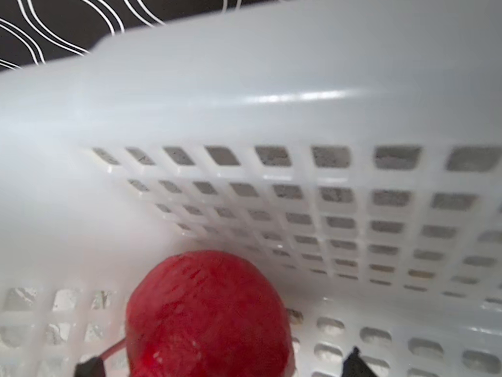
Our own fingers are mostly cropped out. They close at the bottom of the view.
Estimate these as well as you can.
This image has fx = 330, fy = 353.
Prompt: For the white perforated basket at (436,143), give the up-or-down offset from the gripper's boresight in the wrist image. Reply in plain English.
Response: In the tool frame, the up-or-down offset from the tool line to the white perforated basket is 0.072 m up.

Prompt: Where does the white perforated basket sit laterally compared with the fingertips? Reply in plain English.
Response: Seen from the wrist camera, the white perforated basket is offset from the fingertips by 0.032 m right.

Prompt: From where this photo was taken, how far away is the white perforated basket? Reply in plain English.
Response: The scene depth at the white perforated basket is 0.047 m.

